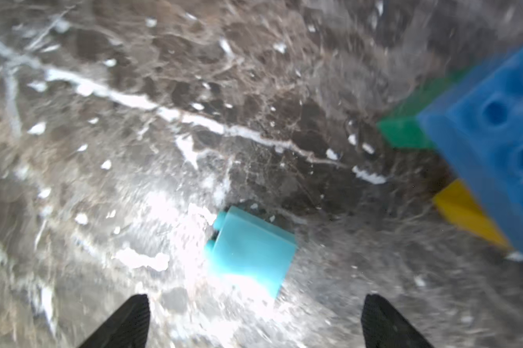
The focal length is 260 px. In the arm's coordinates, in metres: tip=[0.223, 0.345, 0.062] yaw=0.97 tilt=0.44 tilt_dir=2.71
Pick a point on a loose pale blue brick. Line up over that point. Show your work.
Loose pale blue brick: at (249, 250)
Where the gripper would land: (260, 263)
Error right in the picture ≈ -0.005 m
Error up in the picture ≈ 0.006 m
Picture right, in the arm's axes = (cos(yaw), sin(yaw)) = (cos(0.97), sin(0.97)) = (0.565, 0.825)
Picture up, in the arm's axes = (-sin(yaw), cos(yaw)) = (-0.825, 0.565)
Move = error right * picture right + error up * picture up = -0.005 * (0.565, 0.825) + 0.006 * (-0.825, 0.565) = (-0.008, -0.001) m
Goal = tip + move = (0.223, 0.345) + (-0.008, -0.001) = (0.215, 0.344) m
Length of the move = sqrt((-0.008)^2 + (-0.001)^2) = 0.008 m
Already lined up (within 0.02 m)? 0.008 < 0.02, so yes
